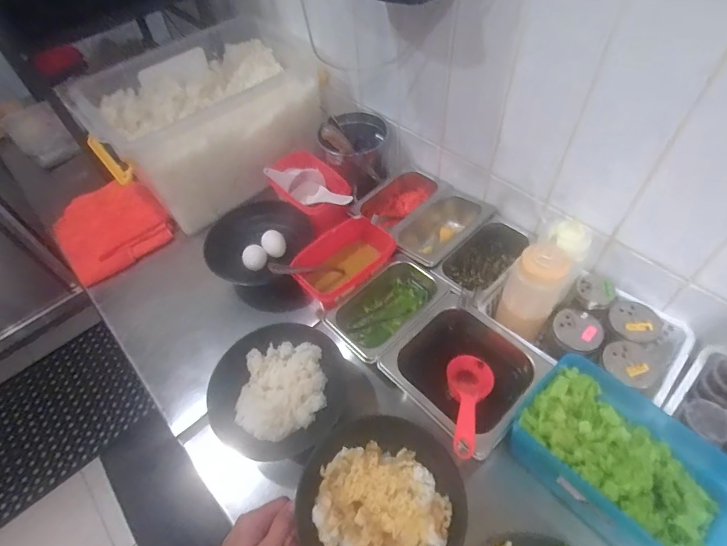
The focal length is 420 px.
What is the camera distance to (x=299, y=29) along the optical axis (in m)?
0.77

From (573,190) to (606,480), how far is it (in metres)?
0.36

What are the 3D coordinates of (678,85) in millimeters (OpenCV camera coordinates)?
(317, -189, 427)

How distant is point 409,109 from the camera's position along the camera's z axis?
0.74 metres

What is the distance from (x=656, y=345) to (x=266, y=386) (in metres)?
0.55

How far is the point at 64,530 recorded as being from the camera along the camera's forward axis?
49.00 inches

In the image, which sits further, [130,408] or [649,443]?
[130,408]

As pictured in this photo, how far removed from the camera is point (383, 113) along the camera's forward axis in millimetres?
799

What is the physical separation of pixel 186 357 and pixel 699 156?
0.71 metres

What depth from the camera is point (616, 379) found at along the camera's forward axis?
1.746 feet

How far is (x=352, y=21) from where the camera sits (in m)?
0.71

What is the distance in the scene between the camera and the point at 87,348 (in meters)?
1.62

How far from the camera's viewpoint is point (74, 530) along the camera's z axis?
124.4cm

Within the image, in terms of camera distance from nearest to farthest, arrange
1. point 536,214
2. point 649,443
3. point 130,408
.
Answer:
1. point 649,443
2. point 536,214
3. point 130,408

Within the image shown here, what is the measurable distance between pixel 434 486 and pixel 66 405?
1543 mm

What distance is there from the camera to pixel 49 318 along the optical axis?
59.33 inches

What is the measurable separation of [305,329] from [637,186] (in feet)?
1.56

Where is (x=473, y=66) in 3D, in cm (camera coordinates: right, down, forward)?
(15.7, -29.5, 59.9)

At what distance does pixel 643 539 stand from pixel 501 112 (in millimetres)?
538

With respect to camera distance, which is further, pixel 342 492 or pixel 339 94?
pixel 339 94

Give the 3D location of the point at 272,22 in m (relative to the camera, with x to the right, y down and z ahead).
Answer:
(-0.189, -0.516, 0.858)

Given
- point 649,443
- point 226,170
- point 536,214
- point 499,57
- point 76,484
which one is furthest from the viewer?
point 76,484

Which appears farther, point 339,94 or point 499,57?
point 339,94
